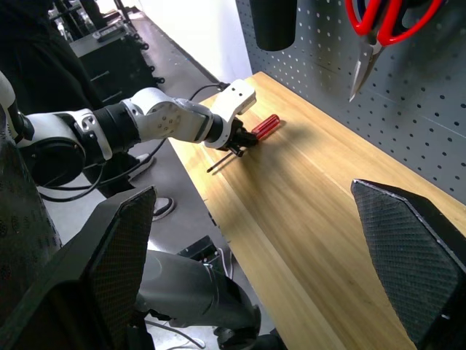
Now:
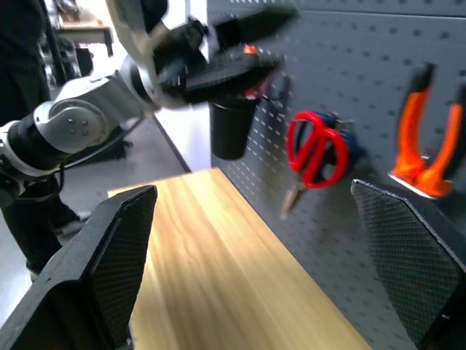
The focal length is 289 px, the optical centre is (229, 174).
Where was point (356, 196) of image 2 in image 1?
on the gripper
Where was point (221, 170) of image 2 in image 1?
[265, 72]
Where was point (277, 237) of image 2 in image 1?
[344, 124]
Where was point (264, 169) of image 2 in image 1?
[316, 53]
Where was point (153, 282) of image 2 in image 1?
[230, 194]
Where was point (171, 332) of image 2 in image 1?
[261, 231]
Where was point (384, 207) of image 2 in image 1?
on the gripper
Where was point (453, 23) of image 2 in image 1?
out of view
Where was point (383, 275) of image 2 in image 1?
on the gripper
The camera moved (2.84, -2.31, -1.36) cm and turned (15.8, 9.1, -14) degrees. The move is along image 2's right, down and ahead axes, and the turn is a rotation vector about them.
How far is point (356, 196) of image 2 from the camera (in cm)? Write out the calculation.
Match in image 1: it moves with the camera, so can't triangulate
Depth by eye: about 10.4 cm
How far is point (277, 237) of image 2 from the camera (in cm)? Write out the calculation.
Match in image 1: (344, 124)
Lens distortion: small
With the camera's turn undone = (344, 124) rotated by (-15.8, -9.1, 14) degrees = (293, 227)
Shift in x = 293 - 277 = 16 px
Pixels from centre = 293 - 229 = 64 px
Depth = (focal length * move right - pixels from centre * move ahead) / shift = (289 * 2.84 - 64 * (-1.36)) / 16 = (820.76 - (-87.04)) / 16 = 907.8 / 16 = 56.7 cm
